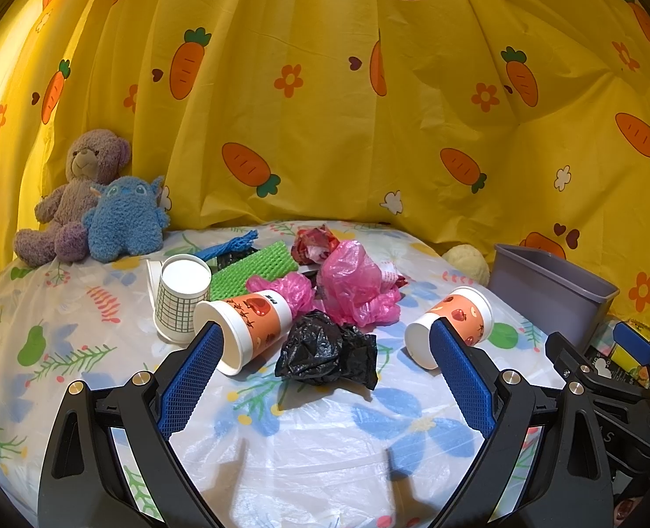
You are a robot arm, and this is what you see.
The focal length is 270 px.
Prompt: What's the length of the vector from the red wrapper at <315, 244> to pixel <112, 191> (cm)? No need to be exact.
Response: 45 cm.

Prompt: What's the length of the vector from the tipped orange cup at <247, 323> to the pale ball at <466, 259> (cm)? No need to be exact.
Response: 53 cm.

Prompt: What's the length of the vector from the grey bin at <549, 292> to the checked white cup at <181, 296> (cm)? No need to be exact.
Response: 45 cm.

Prompt: What's the length of the vector from the yellow carrot curtain at <330, 104> to pixel <349, 256> (cm)? No need to be exact.
Response: 38 cm.

Prompt: What's the length of the vector from the crumpled black bag at <330, 353> to pixel <182, 277> (cm)? No need to be exact.
Response: 15 cm.

